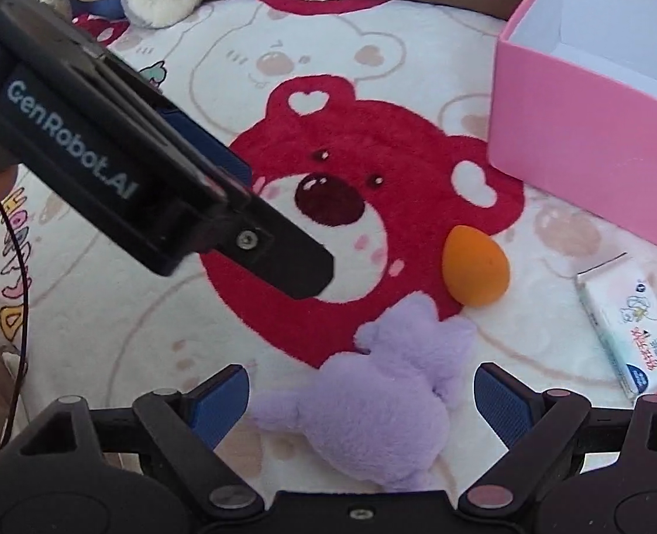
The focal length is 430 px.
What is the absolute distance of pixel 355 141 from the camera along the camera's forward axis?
0.322m

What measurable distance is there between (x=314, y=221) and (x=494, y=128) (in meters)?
0.133

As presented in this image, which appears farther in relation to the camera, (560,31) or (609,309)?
(560,31)

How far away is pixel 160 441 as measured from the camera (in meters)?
0.082

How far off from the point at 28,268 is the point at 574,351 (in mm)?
415

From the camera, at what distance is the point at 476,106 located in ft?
1.045

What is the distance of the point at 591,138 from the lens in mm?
212

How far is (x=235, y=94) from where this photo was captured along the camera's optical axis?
38.5cm

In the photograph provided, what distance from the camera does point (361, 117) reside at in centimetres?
33.4

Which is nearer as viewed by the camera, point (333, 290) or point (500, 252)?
point (500, 252)

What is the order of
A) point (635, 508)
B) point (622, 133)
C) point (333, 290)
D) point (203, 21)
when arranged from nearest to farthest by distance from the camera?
point (635, 508) → point (622, 133) → point (333, 290) → point (203, 21)

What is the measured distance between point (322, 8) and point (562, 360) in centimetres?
42.9

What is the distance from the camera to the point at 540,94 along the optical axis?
8.20 inches

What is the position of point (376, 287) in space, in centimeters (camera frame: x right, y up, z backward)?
(2.9, -1.2, -26.1)

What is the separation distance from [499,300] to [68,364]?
28.9cm

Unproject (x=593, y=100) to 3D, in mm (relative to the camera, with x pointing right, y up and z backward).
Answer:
(139, 89, -190)

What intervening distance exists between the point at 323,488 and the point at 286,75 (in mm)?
345

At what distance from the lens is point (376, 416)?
0.198 metres

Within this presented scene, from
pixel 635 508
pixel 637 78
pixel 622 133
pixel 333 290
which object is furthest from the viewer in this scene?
pixel 637 78

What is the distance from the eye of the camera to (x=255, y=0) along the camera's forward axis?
47.7 cm

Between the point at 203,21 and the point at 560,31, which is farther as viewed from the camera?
the point at 203,21

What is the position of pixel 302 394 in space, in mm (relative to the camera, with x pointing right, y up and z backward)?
(-14, -66, -221)

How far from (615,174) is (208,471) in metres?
0.262
